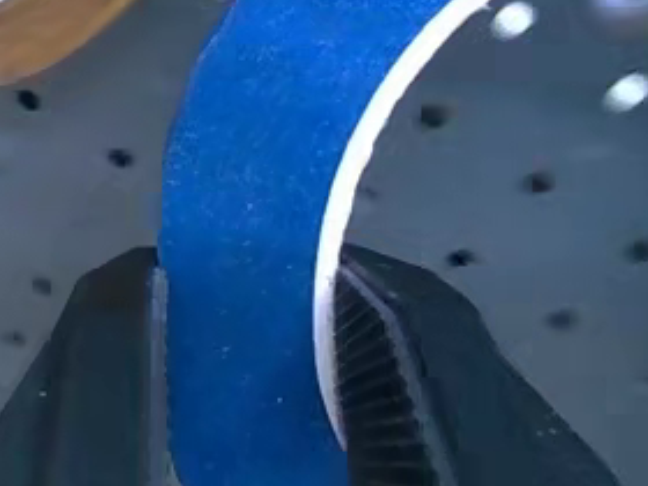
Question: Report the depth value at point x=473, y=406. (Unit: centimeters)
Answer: 7 cm

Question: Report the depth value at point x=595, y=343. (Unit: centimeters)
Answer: 20 cm

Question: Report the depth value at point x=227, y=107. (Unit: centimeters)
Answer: 9 cm

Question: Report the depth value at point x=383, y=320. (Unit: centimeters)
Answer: 8 cm

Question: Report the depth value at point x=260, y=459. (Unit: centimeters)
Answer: 10 cm

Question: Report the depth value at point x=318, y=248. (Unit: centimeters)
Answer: 10 cm

